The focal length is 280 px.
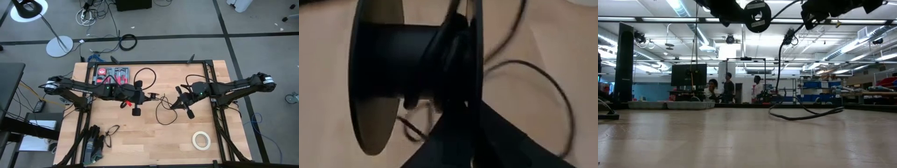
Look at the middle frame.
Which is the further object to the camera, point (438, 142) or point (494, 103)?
point (494, 103)

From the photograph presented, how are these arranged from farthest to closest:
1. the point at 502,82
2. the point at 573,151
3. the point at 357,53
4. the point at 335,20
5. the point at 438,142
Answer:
the point at 335,20
the point at 502,82
the point at 573,151
the point at 357,53
the point at 438,142

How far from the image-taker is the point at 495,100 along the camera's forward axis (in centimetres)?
36.1

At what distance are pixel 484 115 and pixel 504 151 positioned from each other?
0.89 inches

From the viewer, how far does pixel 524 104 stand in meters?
0.350

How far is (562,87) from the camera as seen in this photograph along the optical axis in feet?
1.152

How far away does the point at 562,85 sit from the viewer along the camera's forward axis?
1.156 ft

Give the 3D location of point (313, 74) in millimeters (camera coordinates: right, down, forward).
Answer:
(-218, -15, 451)

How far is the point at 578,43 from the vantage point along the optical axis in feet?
1.249

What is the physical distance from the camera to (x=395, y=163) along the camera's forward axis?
34.6 cm

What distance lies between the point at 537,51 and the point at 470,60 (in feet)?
1.029

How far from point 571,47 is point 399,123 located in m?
0.250

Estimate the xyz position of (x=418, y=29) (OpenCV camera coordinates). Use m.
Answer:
(-0.012, -0.022, 0.113)

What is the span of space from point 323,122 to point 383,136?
306 mm

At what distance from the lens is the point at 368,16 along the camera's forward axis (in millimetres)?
110

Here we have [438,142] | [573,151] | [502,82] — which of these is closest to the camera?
[438,142]

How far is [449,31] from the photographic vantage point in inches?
4.19

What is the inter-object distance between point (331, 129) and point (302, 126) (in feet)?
0.159

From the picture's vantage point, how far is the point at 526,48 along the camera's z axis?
0.394 m

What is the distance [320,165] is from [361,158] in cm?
5.5

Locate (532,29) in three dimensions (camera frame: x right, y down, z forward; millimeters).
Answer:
(123, -80, 411)

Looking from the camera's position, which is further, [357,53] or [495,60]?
[495,60]

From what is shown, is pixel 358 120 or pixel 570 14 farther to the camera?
pixel 570 14
